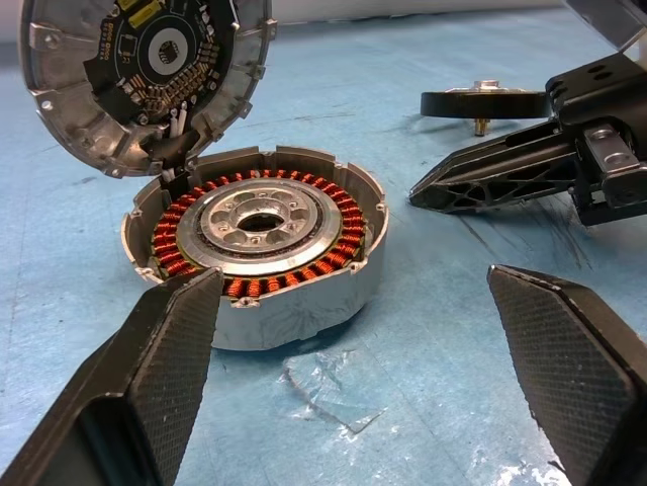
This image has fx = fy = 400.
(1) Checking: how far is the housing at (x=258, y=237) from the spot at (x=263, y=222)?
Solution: 15 mm
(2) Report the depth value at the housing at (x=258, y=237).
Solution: 153 mm
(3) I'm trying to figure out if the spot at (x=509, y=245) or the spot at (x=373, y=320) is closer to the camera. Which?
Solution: the spot at (x=373, y=320)
